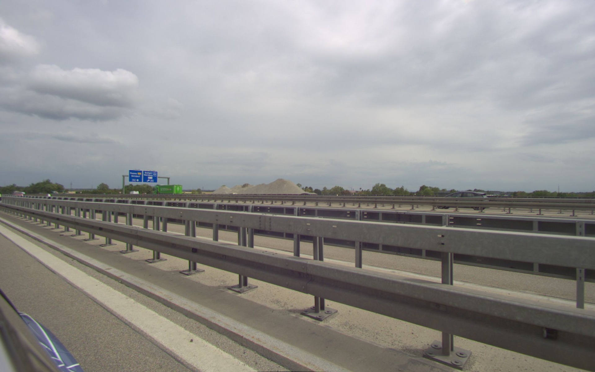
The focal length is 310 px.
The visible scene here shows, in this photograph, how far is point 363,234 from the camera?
1046 cm

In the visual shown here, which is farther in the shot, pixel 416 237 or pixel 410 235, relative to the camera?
pixel 410 235

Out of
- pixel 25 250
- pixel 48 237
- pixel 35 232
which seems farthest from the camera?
pixel 35 232

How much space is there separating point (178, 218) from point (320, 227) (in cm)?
939

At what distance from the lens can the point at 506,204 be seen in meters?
16.9

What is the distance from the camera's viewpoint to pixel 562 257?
6.78 meters

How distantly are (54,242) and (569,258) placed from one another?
12741 mm

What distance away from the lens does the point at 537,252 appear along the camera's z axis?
23.9ft

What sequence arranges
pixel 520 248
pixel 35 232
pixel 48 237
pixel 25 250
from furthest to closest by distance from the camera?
pixel 35 232 → pixel 48 237 → pixel 25 250 → pixel 520 248

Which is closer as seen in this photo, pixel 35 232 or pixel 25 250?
pixel 25 250

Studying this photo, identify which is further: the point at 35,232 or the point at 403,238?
the point at 35,232

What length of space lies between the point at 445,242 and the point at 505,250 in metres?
1.55

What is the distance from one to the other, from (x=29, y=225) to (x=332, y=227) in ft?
43.2

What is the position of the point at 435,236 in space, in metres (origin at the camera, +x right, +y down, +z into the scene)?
(4.56, 1.59, 9.92)

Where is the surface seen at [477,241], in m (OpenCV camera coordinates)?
(5.18, 1.56, 8.69)

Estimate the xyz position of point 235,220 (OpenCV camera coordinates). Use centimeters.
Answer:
(-296, 180, 1614)

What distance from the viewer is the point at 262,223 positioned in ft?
48.2

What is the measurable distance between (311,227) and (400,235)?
3.69 meters

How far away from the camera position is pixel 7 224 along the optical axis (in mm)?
13875

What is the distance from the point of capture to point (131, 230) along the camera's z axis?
11118 millimetres

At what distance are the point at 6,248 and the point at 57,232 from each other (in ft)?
8.34

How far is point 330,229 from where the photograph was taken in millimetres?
11916

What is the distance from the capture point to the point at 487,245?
8.30m
